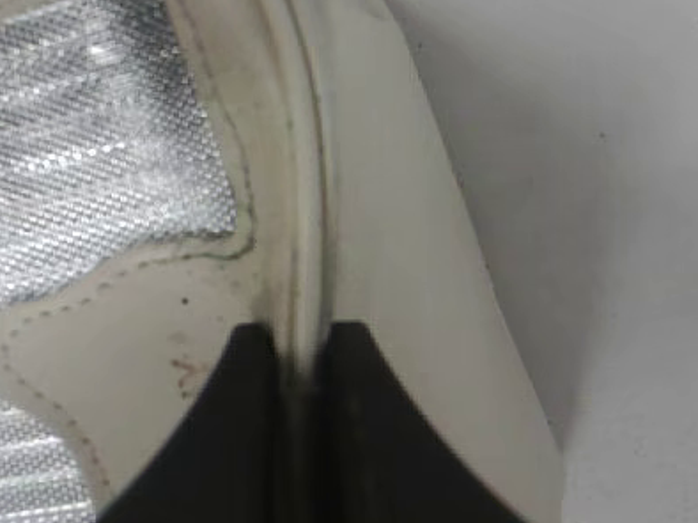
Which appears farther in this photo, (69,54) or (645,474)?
(645,474)

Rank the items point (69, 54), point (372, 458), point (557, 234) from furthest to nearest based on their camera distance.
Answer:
point (557, 234)
point (69, 54)
point (372, 458)

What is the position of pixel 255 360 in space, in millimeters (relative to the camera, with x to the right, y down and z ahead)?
(-11, 12, 104)

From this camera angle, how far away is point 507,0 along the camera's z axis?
23.5cm

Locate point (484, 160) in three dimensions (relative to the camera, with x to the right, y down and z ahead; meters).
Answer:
(0.038, -0.028, 0.244)

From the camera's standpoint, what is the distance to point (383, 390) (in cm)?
9.8

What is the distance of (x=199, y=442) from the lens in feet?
0.287

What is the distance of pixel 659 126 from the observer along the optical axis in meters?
0.234

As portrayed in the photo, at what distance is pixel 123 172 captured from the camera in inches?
7.70

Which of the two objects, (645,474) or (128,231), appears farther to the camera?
(645,474)

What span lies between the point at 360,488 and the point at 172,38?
13.2cm

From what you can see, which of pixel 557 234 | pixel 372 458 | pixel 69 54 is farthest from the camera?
pixel 557 234

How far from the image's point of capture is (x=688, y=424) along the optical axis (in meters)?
0.249

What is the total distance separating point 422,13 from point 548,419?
4.76 inches

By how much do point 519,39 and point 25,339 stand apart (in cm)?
15.0

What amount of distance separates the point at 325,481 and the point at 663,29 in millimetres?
173

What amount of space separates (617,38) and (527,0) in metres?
0.026

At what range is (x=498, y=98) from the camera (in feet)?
0.786

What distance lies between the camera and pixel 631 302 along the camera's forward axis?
0.806ft

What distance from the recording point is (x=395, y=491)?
80 millimetres

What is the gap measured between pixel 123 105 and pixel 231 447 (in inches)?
4.89

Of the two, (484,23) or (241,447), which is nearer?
(241,447)

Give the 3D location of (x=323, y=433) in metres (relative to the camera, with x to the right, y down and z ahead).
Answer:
(-0.003, 0.021, 0.107)
